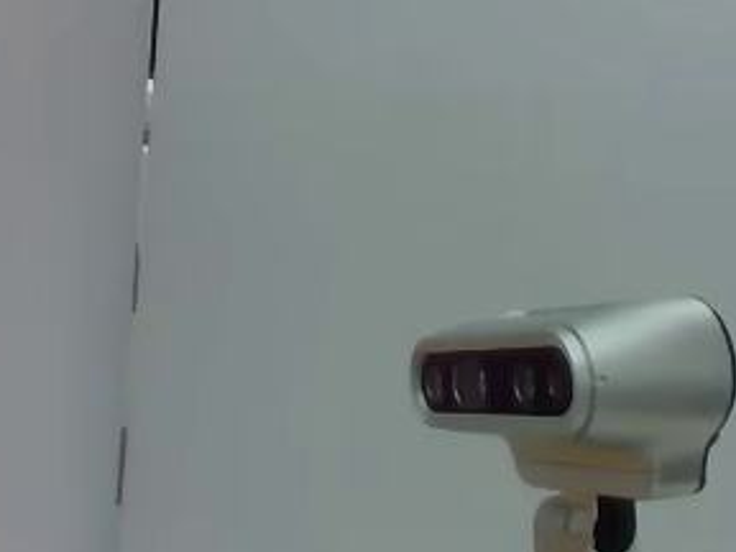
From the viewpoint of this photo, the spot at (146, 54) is 0.87 metres away.
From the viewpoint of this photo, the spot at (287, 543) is 0.85 metres away.
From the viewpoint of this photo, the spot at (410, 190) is 0.84 metres away.
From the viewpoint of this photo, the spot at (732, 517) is 0.80 metres away.
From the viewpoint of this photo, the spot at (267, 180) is 0.86 metres away.
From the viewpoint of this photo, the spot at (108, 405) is 0.85 metres away.
